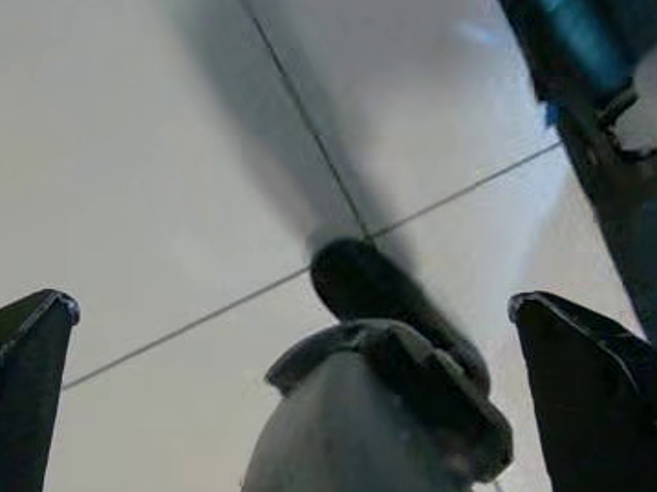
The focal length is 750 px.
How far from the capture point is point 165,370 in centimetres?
66.7

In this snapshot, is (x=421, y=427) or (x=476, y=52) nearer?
(x=421, y=427)

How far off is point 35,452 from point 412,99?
0.555 metres

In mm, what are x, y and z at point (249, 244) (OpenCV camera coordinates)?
(-71, -2, 655)

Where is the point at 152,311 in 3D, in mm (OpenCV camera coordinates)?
(-161, 60, 664)

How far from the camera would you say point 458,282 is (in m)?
0.672

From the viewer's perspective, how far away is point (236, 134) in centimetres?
63.0

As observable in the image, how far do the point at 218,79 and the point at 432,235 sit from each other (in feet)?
0.755

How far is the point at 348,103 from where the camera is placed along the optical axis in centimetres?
62.0

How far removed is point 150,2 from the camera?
0.609 metres

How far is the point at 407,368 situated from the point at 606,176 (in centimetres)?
44.4

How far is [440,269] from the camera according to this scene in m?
0.668

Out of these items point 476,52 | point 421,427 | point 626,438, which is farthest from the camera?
point 476,52

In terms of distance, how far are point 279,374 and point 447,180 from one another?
14.71 inches

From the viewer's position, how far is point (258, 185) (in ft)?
2.091

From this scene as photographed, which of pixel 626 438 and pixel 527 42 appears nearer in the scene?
pixel 626 438

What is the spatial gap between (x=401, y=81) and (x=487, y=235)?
0.157 m

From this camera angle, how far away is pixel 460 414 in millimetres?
296

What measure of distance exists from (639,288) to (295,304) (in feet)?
1.022

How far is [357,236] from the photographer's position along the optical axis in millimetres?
662

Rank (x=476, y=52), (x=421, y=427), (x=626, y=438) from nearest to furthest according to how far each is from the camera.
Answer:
(x=626, y=438) < (x=421, y=427) < (x=476, y=52)

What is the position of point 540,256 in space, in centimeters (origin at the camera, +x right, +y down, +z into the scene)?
(18.4, 0.9, 67.3)
